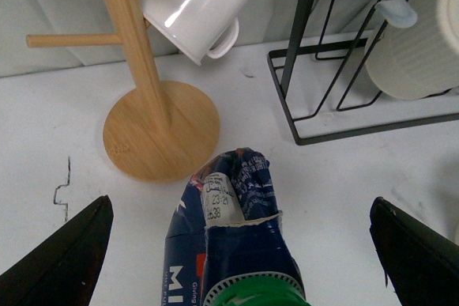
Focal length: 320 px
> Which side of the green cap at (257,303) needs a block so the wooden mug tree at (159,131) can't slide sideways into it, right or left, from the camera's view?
left
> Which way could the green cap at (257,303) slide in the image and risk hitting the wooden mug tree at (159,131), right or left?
left
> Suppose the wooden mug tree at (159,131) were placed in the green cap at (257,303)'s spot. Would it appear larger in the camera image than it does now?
yes
